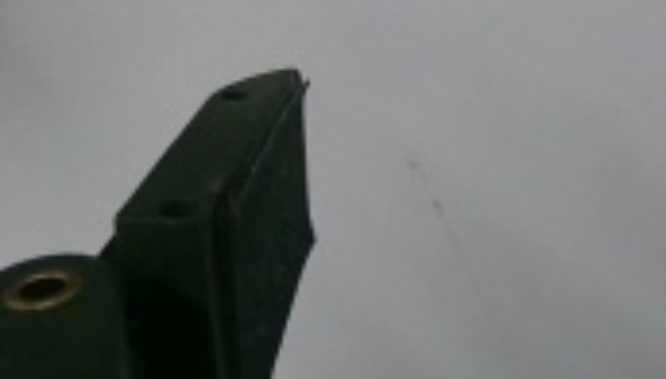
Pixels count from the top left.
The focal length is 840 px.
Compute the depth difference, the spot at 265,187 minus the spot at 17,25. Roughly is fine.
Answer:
Approx. -18 centimeters.
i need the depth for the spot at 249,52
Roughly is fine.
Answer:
Approx. 24 centimeters.
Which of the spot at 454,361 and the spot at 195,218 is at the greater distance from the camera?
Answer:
The spot at 454,361.
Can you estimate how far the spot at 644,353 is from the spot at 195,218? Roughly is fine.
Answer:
Approx. 13 centimeters.
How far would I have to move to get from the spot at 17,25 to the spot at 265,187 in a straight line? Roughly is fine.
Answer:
Approx. 21 centimeters.
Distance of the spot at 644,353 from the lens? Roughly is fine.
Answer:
Approx. 17 centimeters.
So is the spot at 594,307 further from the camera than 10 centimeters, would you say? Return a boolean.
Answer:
True
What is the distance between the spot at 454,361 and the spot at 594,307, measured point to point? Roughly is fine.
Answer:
Approx. 3 centimeters.
